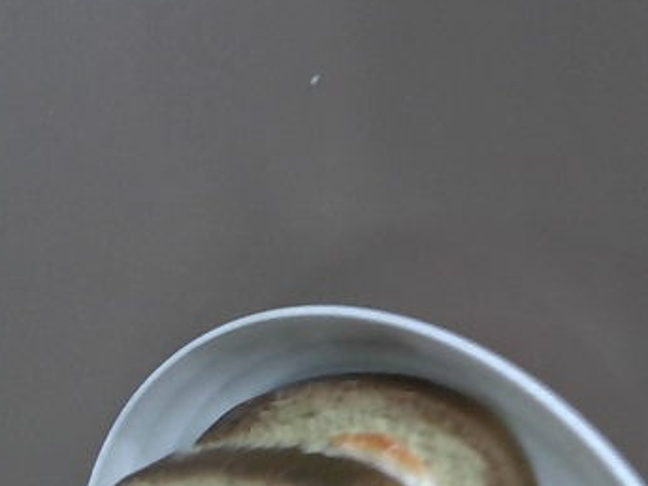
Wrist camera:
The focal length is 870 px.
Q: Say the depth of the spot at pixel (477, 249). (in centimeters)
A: Roughly 22.4 centimeters from the viewpoint.
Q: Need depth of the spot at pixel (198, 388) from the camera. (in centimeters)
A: Around 25.8 centimeters.
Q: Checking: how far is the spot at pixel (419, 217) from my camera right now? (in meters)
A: Roughly 0.233 meters.
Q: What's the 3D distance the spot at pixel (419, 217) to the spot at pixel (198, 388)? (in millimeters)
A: Roughly 83 millimeters in a straight line.
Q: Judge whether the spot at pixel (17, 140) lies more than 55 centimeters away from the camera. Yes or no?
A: no
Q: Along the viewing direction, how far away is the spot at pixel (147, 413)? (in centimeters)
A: Maybe 26.1 centimeters.
